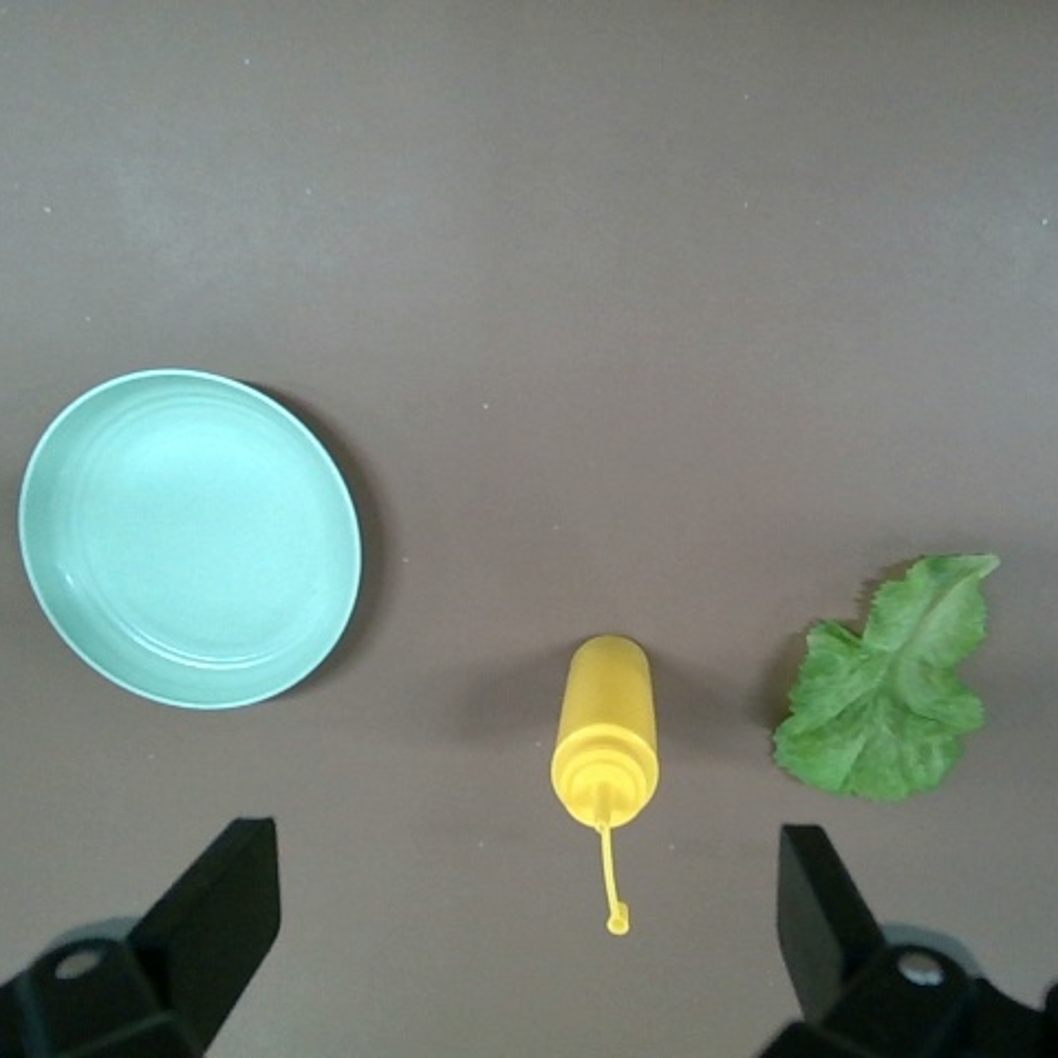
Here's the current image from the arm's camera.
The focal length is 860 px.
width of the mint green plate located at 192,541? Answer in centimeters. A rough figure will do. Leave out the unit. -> 19
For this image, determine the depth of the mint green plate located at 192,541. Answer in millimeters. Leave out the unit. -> 502
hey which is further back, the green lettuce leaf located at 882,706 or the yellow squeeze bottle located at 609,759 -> green lettuce leaf
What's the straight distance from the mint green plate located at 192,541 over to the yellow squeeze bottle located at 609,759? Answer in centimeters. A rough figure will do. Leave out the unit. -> 31
